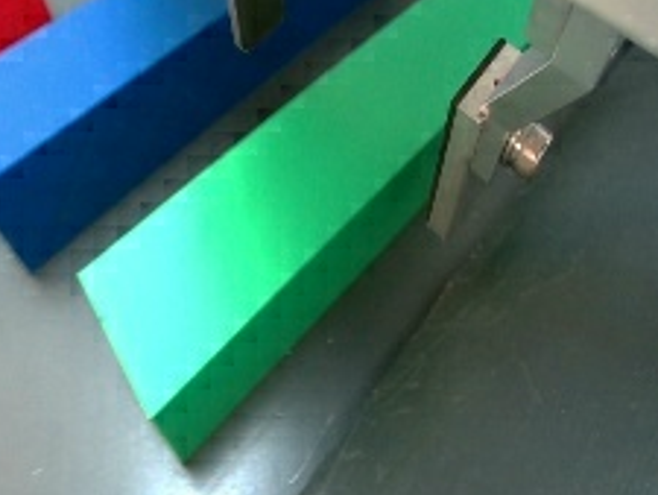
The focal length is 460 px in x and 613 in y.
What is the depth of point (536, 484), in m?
0.09
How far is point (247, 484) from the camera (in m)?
0.13
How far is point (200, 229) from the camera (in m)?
0.13
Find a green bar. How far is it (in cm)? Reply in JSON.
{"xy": [200, 303], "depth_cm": 11.8}
